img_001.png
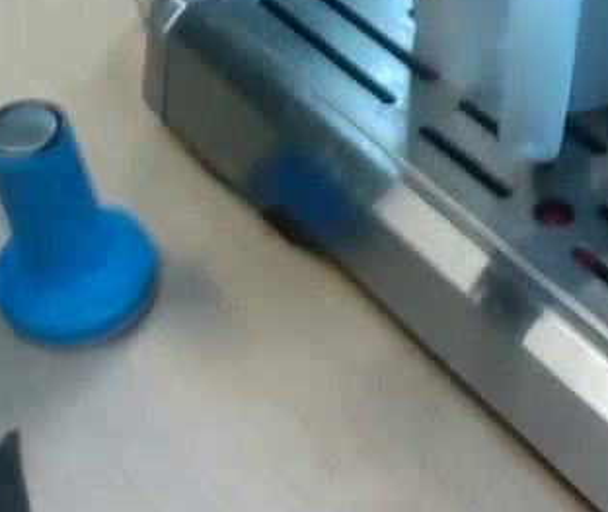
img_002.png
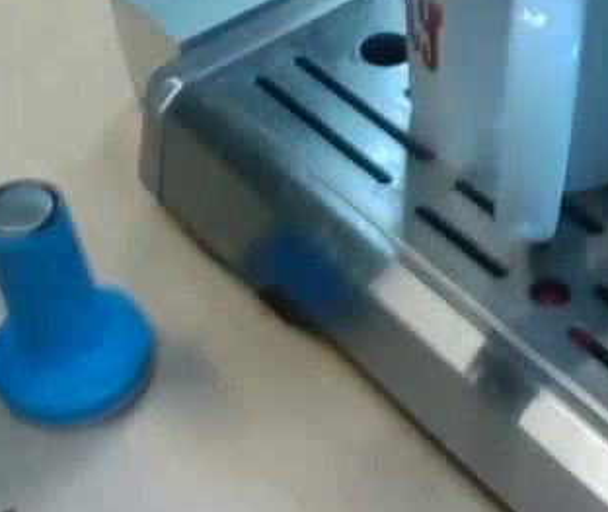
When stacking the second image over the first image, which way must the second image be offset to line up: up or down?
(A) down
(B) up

(B)

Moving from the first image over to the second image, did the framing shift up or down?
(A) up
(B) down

(A)

